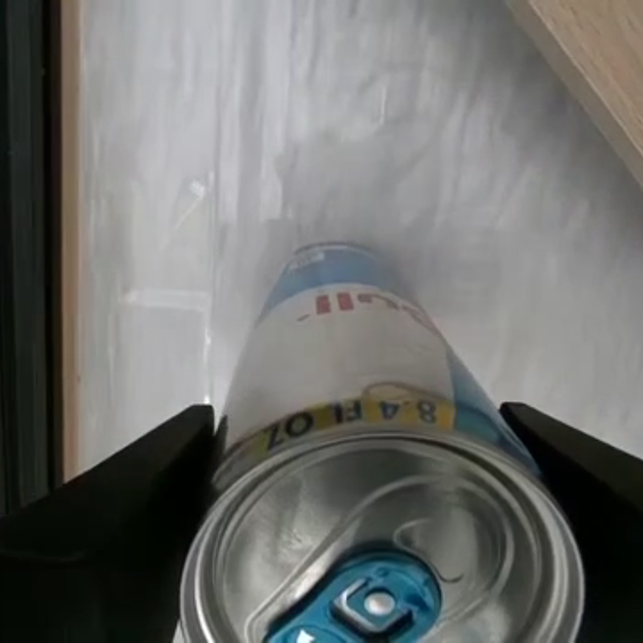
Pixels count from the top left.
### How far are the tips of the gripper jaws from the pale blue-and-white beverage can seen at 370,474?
3.9 cm.

